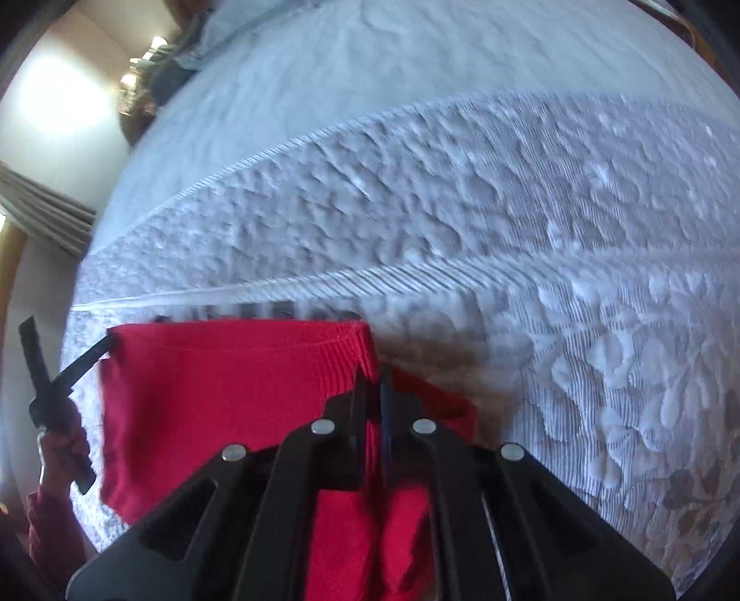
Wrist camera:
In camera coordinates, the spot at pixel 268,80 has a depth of 357 mm.
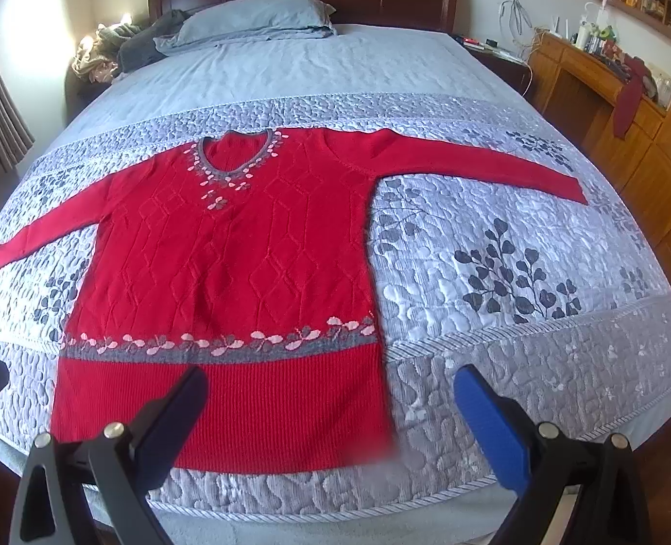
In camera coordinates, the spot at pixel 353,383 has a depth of 264 mm.
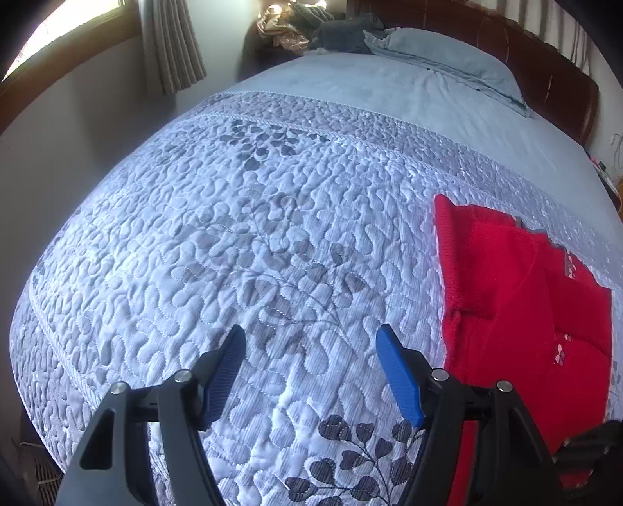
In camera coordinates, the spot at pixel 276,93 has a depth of 492 mm.
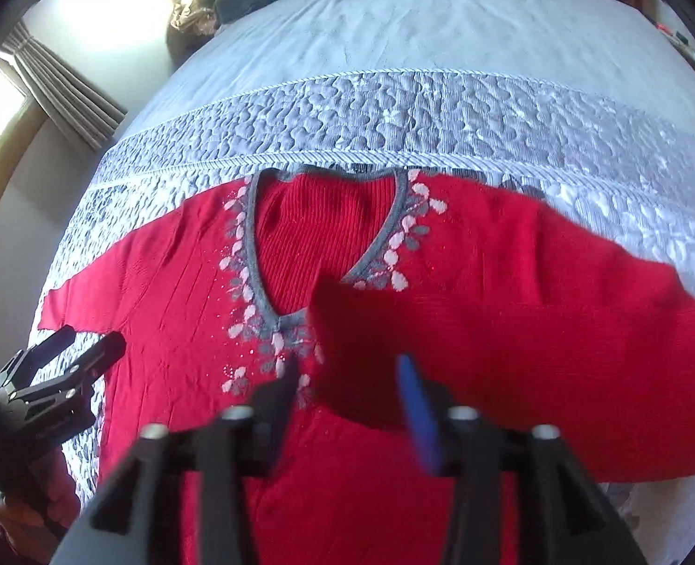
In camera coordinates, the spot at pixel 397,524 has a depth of 125 mm.
